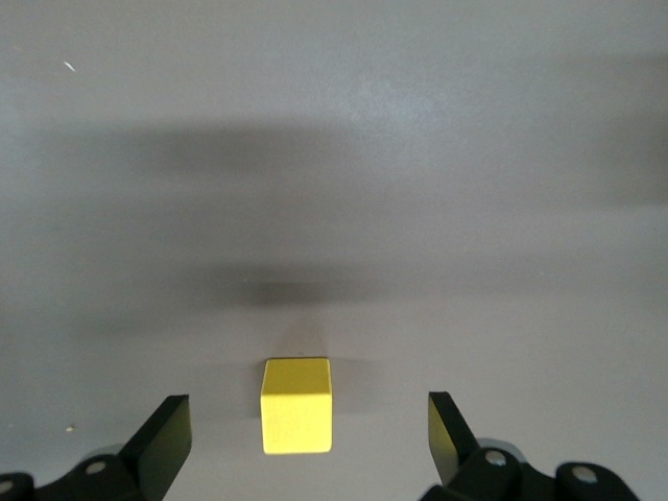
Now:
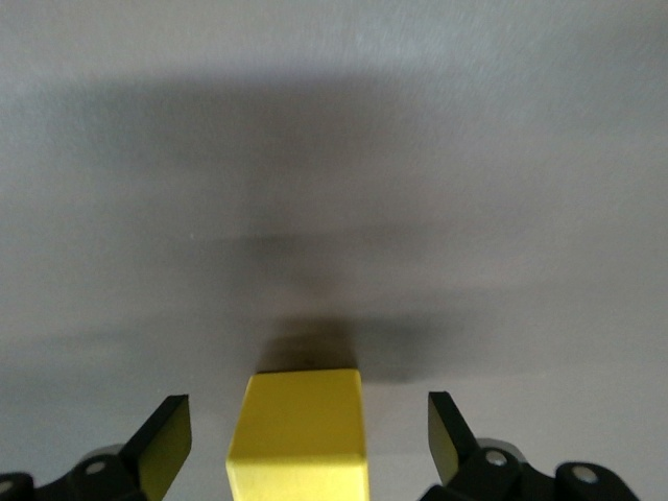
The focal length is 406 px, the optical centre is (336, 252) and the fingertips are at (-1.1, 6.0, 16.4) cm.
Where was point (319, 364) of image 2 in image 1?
[307, 354]
